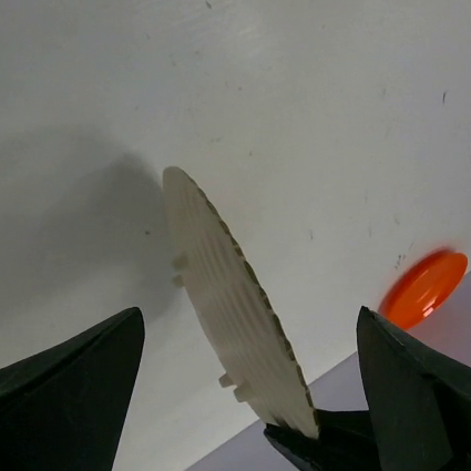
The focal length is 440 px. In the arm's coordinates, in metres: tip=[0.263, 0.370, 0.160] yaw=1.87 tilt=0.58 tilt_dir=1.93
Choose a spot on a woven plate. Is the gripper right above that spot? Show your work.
Woven plate: pixel (232, 305)
Going straight down, the gripper lands at: (169, 212)
Error right in the picture ≈ 0.006 m
Error up in the picture ≈ -0.025 m
Picture right, in the arm's axes = (cos(yaw), sin(yaw)) = (cos(1.87), sin(1.87)) = (-0.295, 0.956)
Picture up, in the arm's axes = (-sin(yaw), cos(yaw)) = (-0.956, -0.295)
Move = error right * picture right + error up * picture up = 0.006 * (-0.295, 0.956) + (-0.025) * (-0.956, -0.295) = (0.022, 0.013) m
New position = tip + move = (0.263, 0.370) + (0.022, 0.013) = (0.285, 0.383) m
Length of the move = sqrt(0.022^2 + 0.013^2) = 0.026 m
Lined up (within 0.02 m)? 0.026 >= 0.02, so no
